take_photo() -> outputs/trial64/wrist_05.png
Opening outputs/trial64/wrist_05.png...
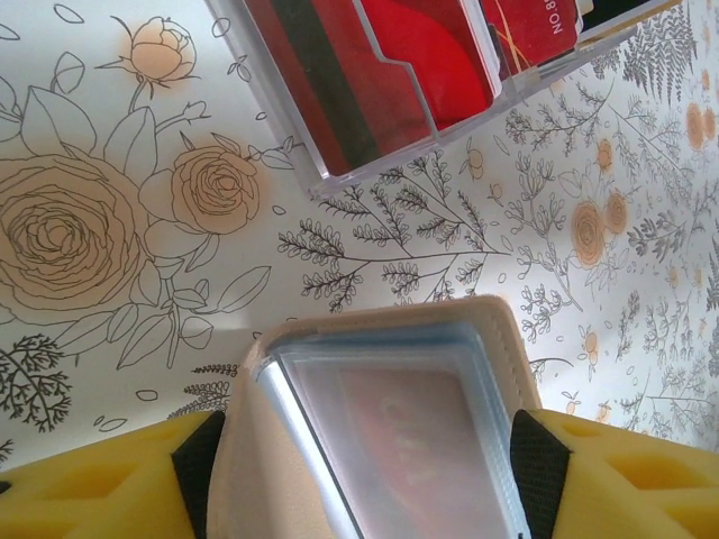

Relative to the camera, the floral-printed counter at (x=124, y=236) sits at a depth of 114 mm.
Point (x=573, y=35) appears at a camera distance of 135 mm.
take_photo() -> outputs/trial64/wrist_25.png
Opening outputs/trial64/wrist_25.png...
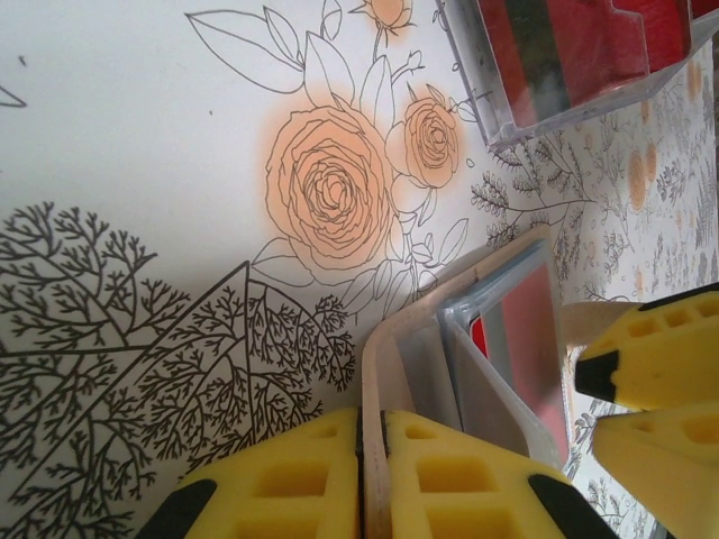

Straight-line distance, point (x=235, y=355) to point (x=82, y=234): 34 mm.
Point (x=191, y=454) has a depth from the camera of 79 mm.
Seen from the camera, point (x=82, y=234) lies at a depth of 67 mm.
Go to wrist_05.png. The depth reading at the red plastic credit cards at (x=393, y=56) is 119 mm.
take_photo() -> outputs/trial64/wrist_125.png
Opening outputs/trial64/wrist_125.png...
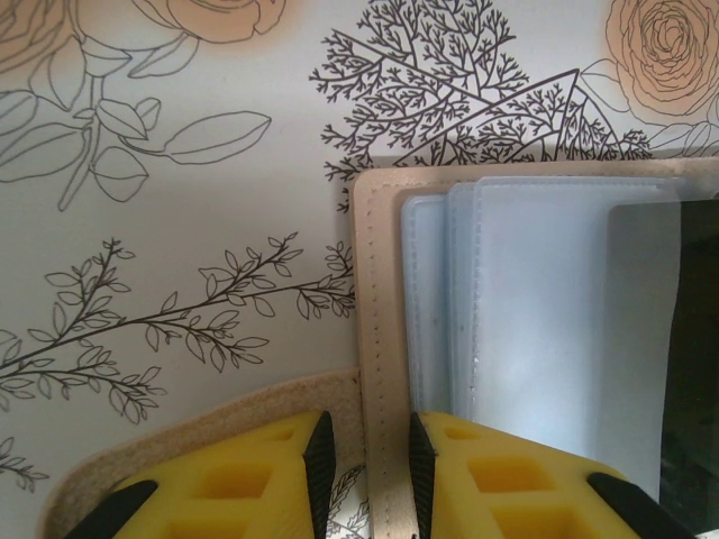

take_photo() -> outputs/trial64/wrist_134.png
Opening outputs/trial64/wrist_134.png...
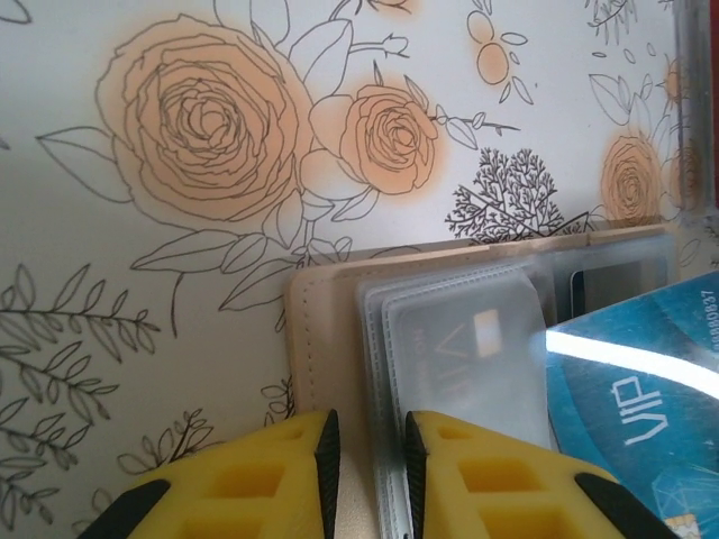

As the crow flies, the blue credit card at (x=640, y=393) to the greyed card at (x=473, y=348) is 52 mm.
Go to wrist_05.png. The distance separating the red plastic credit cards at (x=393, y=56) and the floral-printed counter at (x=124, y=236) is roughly 87 mm.
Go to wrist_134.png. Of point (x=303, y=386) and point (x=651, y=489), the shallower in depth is point (x=303, y=386).
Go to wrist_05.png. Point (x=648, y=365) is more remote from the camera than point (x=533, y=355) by 87 mm.
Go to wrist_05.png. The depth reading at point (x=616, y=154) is 285 mm.
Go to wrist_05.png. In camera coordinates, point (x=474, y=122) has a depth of 125 mm.
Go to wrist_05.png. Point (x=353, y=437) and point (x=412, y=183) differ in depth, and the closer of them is point (x=353, y=437).
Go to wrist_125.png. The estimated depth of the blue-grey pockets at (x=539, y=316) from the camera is 98 mm.
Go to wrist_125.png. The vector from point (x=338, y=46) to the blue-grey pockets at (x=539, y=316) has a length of 72 mm.
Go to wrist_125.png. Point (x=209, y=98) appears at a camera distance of 82 mm.
